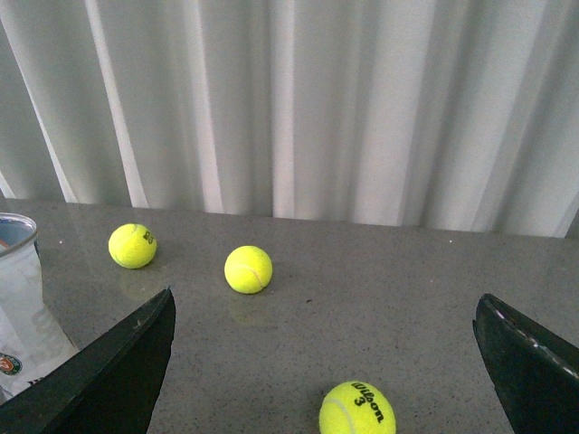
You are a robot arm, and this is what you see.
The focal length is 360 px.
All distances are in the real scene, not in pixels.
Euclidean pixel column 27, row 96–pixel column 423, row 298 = 29.4 in.
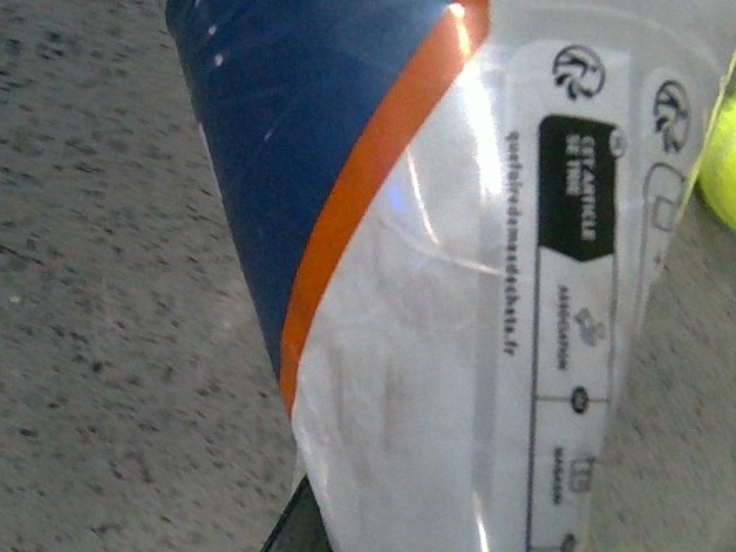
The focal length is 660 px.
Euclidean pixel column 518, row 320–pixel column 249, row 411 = 4.7 in.
